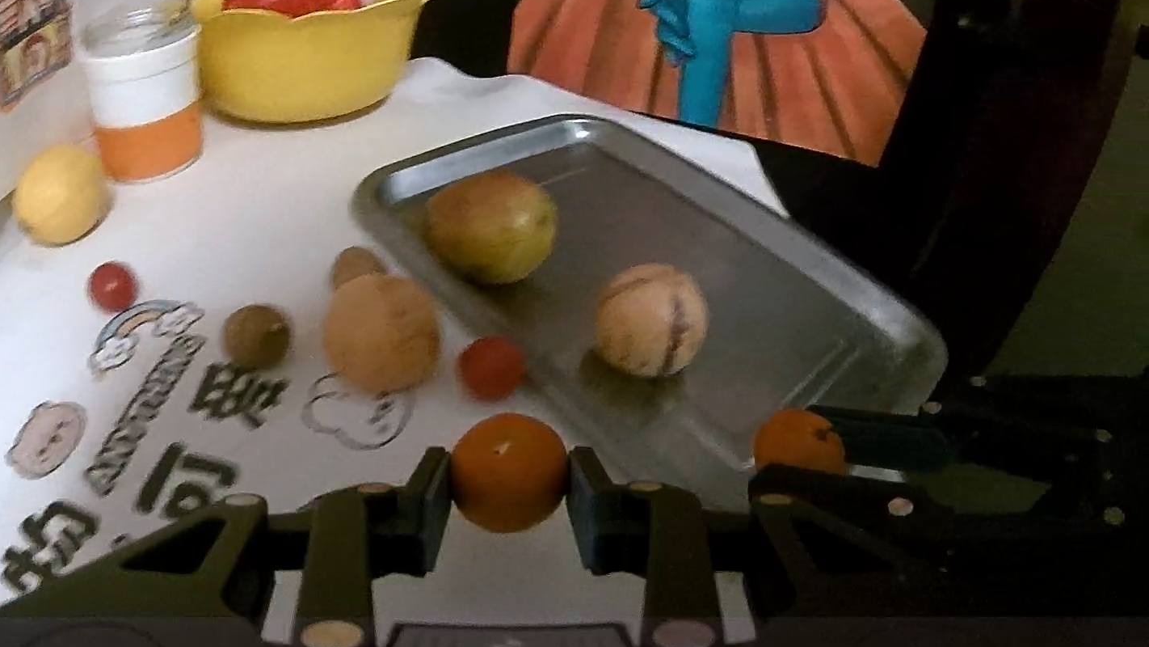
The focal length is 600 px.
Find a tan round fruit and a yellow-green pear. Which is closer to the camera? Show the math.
Tan round fruit: at (382, 344), depth ≈ 20.9 cm
Yellow-green pear: at (491, 224), depth ≈ 25.6 cm
Depths: 20.9 < 25.6
Closer: tan round fruit
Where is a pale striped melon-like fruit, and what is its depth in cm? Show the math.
Location: (653, 319)
Opposite edges: (637, 377), (665, 264)
Apparent size = √((665 - 637)² + (377 - 264)²) = 116 px
True size ≈ 4.7 cm
Distance = focal length × true size / apparent size = 600 × 4.7 / 116 = 24.3 cm
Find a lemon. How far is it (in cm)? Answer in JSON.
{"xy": [59, 194], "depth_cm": 25.1}
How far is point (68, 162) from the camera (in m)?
0.26
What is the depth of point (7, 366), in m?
0.20
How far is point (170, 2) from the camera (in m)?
0.30
